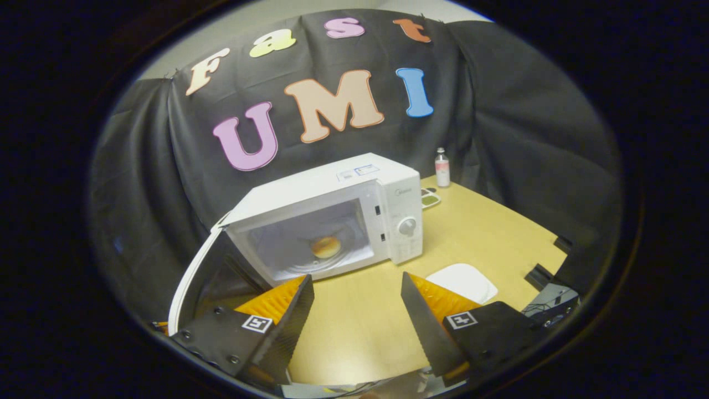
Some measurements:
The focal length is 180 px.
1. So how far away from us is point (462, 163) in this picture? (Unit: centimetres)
84.4 cm.
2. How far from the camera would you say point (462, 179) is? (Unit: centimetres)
That's 90.1 cm.
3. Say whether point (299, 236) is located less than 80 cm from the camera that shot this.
Yep
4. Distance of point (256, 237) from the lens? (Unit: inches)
16.7 in from the camera.
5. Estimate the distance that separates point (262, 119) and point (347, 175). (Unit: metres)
roughly 0.507 m
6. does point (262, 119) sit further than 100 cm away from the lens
Nope
